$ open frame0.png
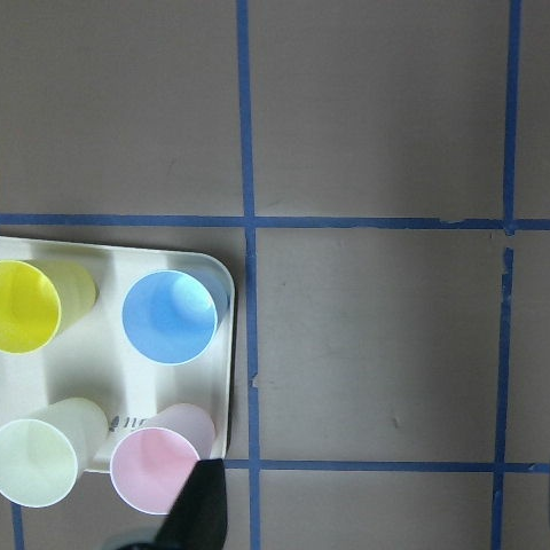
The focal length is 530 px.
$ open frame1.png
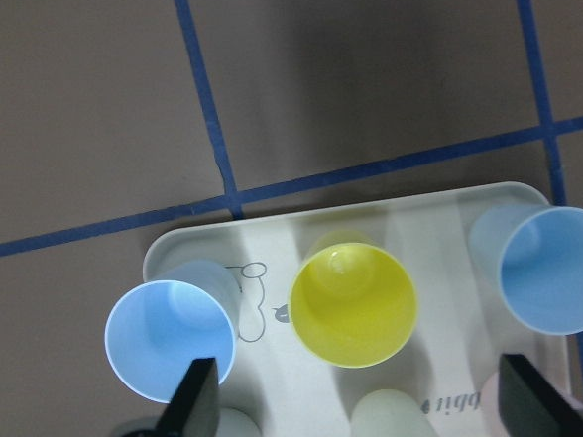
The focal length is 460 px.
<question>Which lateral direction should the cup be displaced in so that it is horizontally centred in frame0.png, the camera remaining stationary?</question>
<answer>right</answer>
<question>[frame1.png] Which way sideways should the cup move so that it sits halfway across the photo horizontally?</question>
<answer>left</answer>
